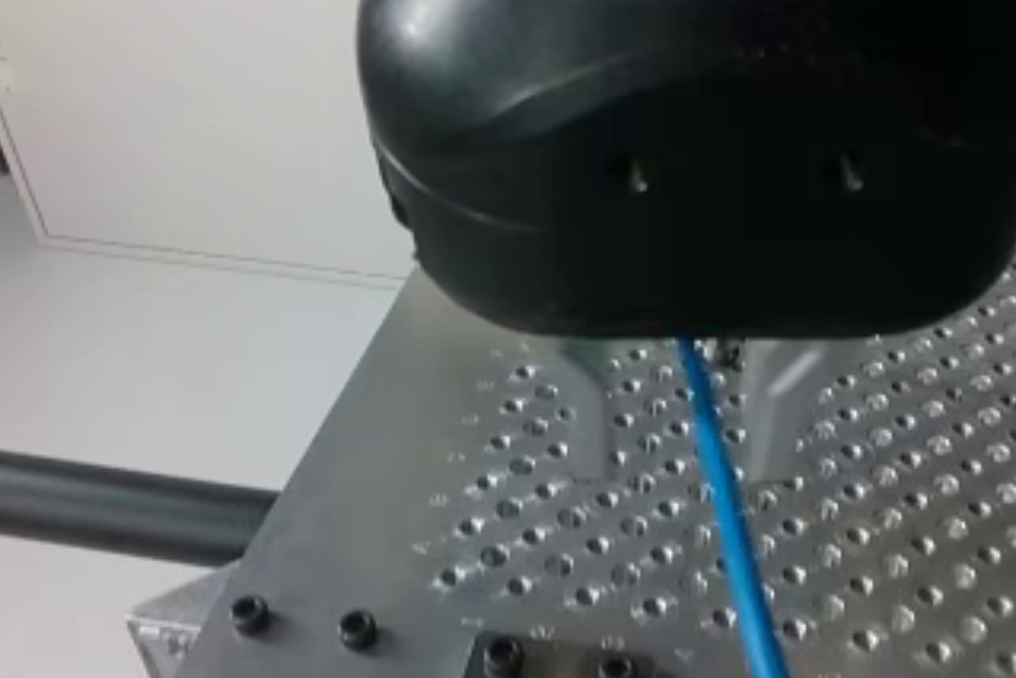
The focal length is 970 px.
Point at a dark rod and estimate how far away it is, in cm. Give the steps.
Location: (109, 510)
Edge pixels: (89, 545), (100, 469)
Span in pixels = √((100 − 89)² + (545 − 469)²) = 77 px
Physical span ≈ 2.7 cm
Distance = focal length × physical span / span in pixels = 970 × 2.7 / 77 = 34.0 cm
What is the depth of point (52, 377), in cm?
140.8
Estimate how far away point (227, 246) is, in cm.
161.1
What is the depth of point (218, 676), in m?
0.255
